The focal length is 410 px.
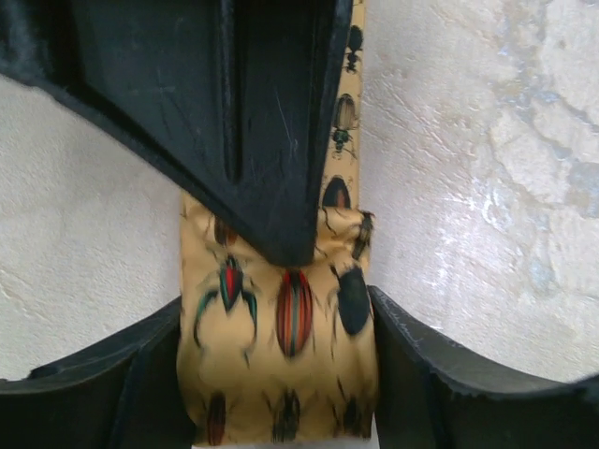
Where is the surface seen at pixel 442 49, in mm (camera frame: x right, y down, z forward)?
(63, -77, 176)

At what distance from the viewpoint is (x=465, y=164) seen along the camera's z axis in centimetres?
16.8

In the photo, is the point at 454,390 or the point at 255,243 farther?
the point at 255,243

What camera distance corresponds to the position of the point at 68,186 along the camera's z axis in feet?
0.531

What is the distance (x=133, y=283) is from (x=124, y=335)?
6.5 centimetres

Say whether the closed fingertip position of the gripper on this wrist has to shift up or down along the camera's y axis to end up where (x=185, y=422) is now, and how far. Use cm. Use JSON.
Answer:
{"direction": "down", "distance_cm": 3.2}

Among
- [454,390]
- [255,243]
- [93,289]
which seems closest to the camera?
[454,390]

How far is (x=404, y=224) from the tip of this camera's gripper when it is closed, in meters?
0.055

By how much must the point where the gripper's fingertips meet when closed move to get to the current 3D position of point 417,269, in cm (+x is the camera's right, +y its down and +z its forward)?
(5.1, -0.7, 1.2)

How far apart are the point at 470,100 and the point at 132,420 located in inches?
6.63

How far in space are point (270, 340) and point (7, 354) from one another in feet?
0.381

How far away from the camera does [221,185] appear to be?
102 millimetres

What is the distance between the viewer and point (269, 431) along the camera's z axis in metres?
0.101

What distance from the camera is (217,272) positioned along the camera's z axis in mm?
110

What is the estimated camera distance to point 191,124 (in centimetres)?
9.5

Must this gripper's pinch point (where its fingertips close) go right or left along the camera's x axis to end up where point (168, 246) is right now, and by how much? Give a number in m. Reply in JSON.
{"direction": "left", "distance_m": 0.047}

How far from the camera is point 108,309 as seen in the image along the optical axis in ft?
0.507

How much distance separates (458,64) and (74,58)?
5.97 inches

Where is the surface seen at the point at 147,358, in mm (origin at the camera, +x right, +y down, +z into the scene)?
(-34, 30, 89)

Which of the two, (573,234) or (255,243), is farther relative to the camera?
(573,234)

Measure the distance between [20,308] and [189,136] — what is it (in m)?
0.112

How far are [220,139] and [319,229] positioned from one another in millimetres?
36

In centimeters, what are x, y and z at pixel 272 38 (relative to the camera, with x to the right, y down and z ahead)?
(-0.6, -4.0, 8.7)

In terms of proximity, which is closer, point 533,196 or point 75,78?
point 75,78

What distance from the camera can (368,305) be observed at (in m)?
0.106

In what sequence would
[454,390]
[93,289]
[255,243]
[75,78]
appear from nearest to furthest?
[454,390] → [75,78] → [255,243] → [93,289]

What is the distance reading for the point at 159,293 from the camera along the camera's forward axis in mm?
156
